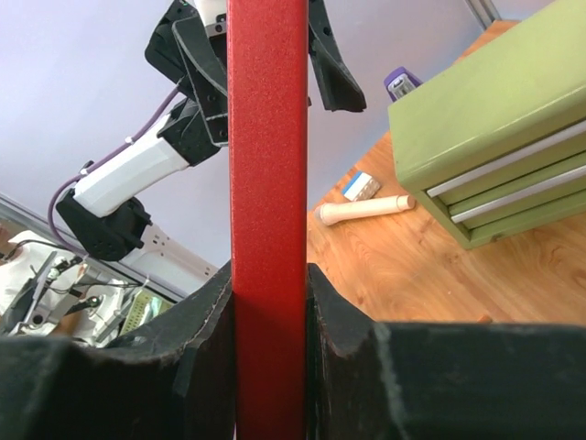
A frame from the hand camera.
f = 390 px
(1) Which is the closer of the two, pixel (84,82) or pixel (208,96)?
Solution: Pixel (208,96)
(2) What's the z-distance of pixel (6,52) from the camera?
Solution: Around 71 centimeters
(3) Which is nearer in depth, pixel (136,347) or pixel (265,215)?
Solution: Pixel (136,347)
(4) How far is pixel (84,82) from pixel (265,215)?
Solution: Around 82 centimeters
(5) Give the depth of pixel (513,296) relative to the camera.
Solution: Around 49 centimeters
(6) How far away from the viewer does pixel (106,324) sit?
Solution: Around 154 centimeters
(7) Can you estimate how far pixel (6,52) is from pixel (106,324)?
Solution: Around 111 centimeters
